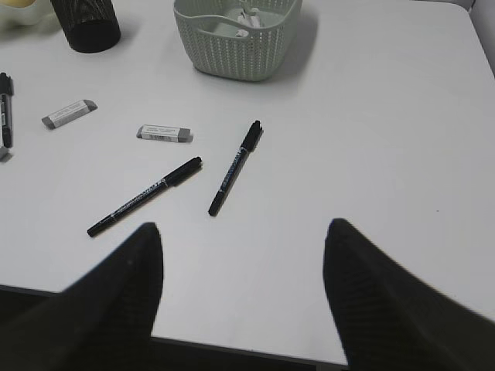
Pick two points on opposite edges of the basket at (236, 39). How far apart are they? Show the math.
Physical size ≈ 14.1 cm
Edges: (182, 40), (291, 40)
Apparent size = 291 − 182 = 109 px
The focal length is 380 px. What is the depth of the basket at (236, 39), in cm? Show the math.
Distance = focal length × physical size / apparent size = 380 × 14.1 / 109 = 49.2 cm
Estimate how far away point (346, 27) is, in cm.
59.2
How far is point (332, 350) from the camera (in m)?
0.31
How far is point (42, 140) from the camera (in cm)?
45.5
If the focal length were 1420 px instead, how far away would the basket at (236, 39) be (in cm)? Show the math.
Distance = focal length × physical size / apparent size = 1420 × 14.1 / 109 = 183.7 cm
